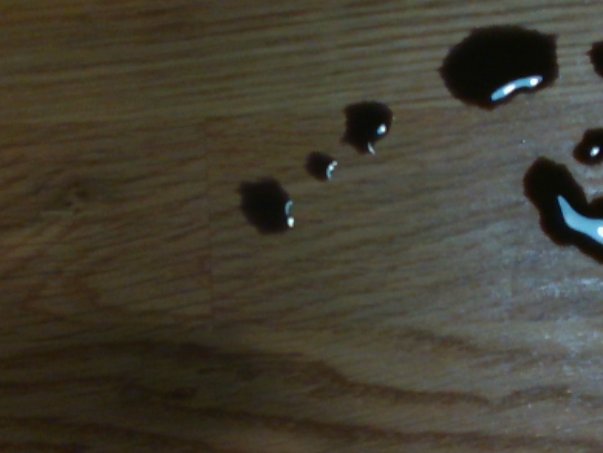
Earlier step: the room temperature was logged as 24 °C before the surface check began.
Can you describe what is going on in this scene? Several dark, shiny drops and puddles of liquid sit on a brown wood-grain surface. Most of them are toward the upper right, and light reflects off their wet tops. The left and bottom of the surface look clear.
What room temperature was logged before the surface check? 24 °C
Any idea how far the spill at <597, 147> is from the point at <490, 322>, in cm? Approximately 4.5 centimetres
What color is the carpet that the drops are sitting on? It isn't carpet; it's a brown wood-grain surface.
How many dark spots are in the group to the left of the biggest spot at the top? Three
